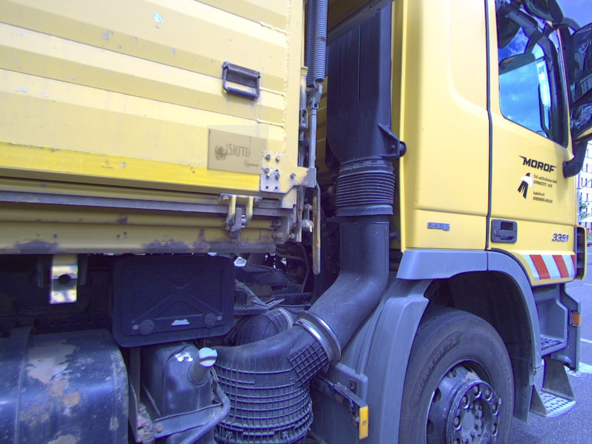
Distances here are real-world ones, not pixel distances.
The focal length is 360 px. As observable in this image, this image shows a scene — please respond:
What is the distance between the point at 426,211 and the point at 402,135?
1.42 ft

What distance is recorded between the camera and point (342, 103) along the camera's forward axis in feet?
5.92

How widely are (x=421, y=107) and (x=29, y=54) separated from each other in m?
1.48

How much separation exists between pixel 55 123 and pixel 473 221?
1.80 meters

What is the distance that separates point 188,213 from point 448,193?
111 centimetres

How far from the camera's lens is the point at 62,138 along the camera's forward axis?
115 centimetres

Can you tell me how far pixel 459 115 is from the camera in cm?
184

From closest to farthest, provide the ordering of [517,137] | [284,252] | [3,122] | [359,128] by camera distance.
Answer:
[3,122]
[359,128]
[517,137]
[284,252]

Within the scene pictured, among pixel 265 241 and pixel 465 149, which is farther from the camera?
pixel 265 241

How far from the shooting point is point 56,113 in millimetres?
1139

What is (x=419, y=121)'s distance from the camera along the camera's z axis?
67.5 inches

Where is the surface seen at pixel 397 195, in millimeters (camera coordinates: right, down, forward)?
(465, -114, 1705)

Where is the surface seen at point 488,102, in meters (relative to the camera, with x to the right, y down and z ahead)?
(0.92, -0.55, 1.81)

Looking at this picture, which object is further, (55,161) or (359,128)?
(359,128)

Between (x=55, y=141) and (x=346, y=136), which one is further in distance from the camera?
(x=346, y=136)

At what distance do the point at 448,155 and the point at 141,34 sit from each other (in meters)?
1.30

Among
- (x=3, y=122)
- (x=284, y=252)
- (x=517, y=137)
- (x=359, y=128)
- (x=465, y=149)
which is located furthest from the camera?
(x=284, y=252)

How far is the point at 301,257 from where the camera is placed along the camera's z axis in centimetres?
242

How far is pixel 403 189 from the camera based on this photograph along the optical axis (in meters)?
1.71

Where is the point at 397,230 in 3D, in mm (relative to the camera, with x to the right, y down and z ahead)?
(458, 38, 1686)

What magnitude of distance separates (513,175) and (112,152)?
2013 millimetres

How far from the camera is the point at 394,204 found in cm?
171

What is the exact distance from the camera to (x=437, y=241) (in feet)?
5.35
